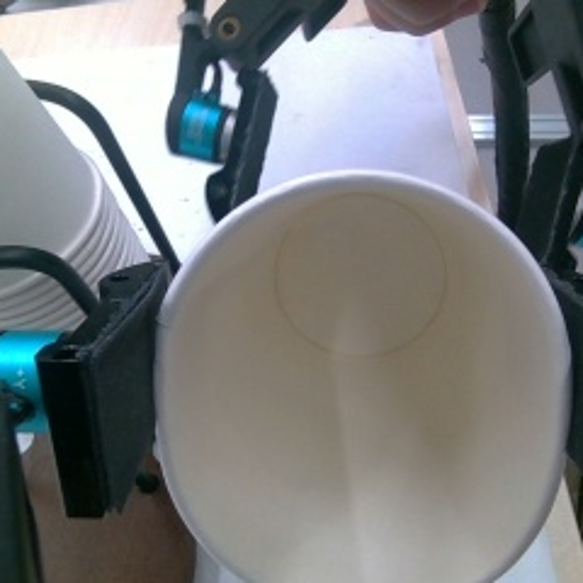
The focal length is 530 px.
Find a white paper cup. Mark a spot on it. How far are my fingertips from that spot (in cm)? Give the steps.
Where the fingertips would meet: pixel (341, 326), depth ≈ 11.4 cm
White paper cup: pixel (363, 341), depth ≈ 14.1 cm
Ahead = object depth − fingertip depth = 14.1 − 11.4 = 2.7 cm
Right of the fingertips ≈ 0.8 cm
Down from the fingertips ≈ 0.6 cm
Distance = √(ahead² + right² + down²) = √(2.7² + 0.8² + 0.6²) = 2.9 cm
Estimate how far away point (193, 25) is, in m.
0.125
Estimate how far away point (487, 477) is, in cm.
9.7
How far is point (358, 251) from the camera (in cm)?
12.7
